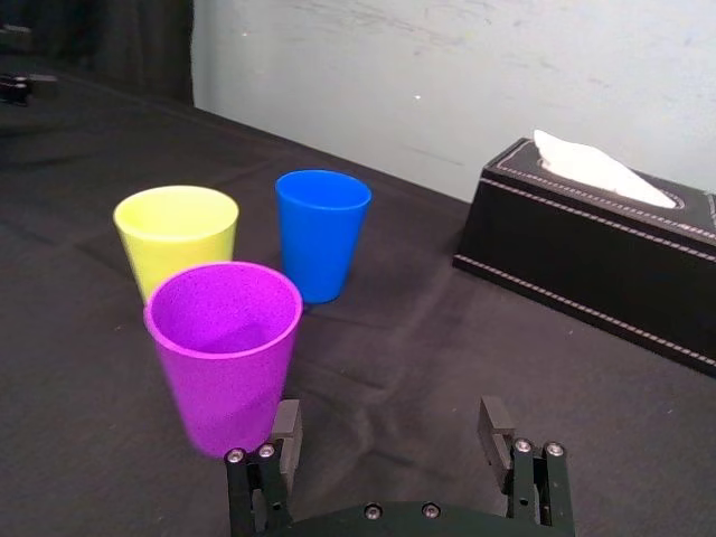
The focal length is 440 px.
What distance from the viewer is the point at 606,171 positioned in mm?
349

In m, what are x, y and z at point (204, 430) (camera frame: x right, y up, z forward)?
(-0.072, -0.070, 0.199)

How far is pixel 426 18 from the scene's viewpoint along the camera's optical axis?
2.287 ft

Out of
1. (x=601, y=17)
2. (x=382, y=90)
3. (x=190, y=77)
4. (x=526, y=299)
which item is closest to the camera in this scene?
(x=526, y=299)

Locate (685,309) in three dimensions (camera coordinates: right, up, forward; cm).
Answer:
(23.0, -2.4, 31.2)

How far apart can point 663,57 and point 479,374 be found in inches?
21.39

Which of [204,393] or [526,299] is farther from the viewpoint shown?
[526,299]

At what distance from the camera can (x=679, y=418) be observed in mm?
284

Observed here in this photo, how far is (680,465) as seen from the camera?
25.4 cm

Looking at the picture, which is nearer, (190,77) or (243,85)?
(190,77)

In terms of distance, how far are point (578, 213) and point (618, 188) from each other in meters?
0.052

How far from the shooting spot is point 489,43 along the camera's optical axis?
26.17 inches

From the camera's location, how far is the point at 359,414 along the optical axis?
0.251m

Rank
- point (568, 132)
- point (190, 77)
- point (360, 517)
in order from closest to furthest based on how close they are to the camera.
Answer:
point (360, 517), point (568, 132), point (190, 77)

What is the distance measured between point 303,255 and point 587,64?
0.552m

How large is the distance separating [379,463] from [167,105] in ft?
2.080

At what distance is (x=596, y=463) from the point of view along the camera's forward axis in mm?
247

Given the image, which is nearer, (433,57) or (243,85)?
(433,57)

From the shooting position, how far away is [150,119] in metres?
0.602

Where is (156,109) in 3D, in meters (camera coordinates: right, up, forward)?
(-0.300, 0.242, 0.636)

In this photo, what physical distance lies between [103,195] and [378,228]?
0.263m

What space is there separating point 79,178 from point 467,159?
57.3 cm

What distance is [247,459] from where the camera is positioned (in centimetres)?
15.0
